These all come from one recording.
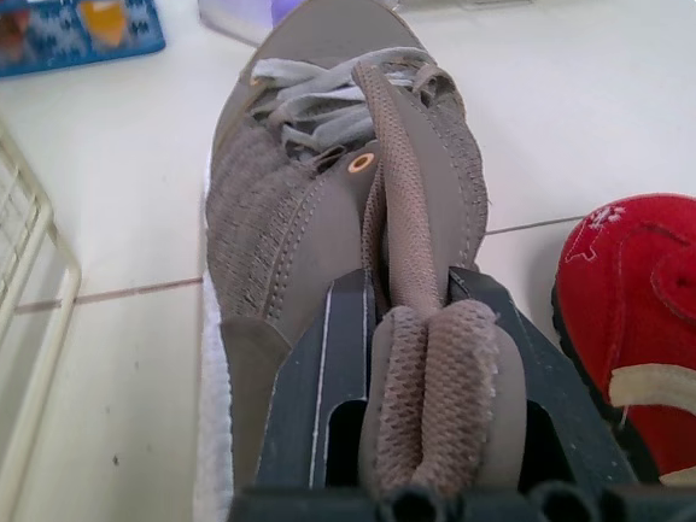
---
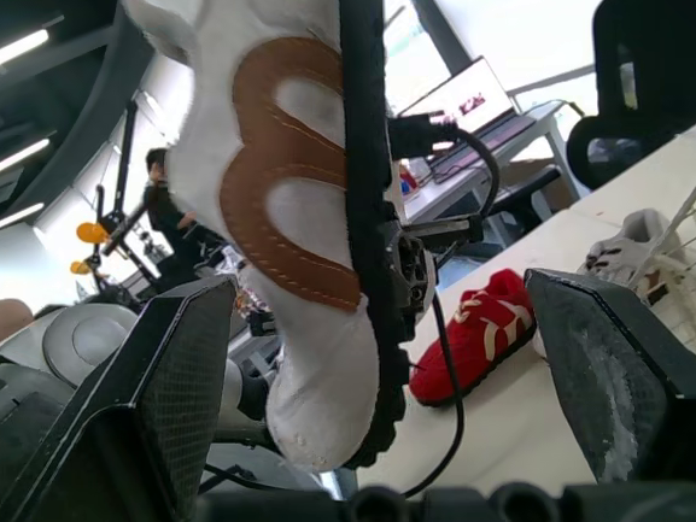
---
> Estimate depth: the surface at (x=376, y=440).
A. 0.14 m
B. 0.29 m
A. 0.14 m
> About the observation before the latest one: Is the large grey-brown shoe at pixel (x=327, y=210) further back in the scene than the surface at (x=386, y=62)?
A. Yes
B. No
B. No
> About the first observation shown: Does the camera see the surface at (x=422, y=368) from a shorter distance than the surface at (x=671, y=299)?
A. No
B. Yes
B. Yes
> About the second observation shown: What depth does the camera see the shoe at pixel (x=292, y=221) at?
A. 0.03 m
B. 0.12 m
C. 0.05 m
B. 0.12 m
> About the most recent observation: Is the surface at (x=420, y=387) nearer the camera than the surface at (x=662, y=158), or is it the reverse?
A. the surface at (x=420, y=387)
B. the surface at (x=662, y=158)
A. the surface at (x=420, y=387)
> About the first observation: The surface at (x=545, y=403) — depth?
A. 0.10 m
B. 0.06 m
B. 0.06 m
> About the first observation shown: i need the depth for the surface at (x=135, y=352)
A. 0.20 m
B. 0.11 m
A. 0.20 m
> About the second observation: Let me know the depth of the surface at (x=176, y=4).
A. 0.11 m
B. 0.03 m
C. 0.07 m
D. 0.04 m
A. 0.11 m
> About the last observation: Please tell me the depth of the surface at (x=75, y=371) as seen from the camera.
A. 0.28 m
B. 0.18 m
A. 0.28 m
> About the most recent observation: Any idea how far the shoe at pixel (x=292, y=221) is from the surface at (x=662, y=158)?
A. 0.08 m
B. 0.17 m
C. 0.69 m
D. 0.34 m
C. 0.69 m
